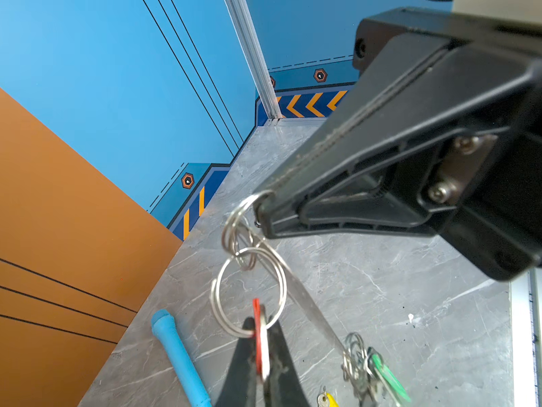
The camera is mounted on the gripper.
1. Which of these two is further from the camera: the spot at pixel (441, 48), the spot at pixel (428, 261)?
the spot at pixel (428, 261)
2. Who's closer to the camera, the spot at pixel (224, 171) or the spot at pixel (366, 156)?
the spot at pixel (366, 156)
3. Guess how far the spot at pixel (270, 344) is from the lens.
7.6 centimeters
